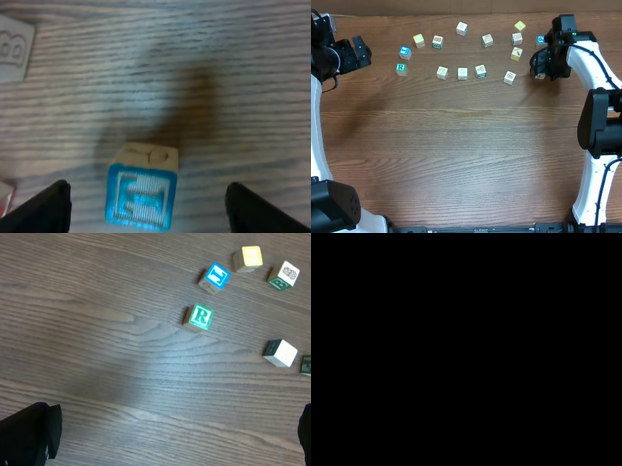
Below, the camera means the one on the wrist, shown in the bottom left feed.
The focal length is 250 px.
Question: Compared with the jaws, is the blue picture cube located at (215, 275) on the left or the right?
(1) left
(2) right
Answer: 2

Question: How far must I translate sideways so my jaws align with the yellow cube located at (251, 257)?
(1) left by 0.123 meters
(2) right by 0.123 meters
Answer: 2

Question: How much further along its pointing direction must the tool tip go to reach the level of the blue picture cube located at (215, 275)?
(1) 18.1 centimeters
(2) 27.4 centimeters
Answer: 2

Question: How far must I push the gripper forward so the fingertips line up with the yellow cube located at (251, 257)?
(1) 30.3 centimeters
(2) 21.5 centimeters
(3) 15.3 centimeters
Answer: 1

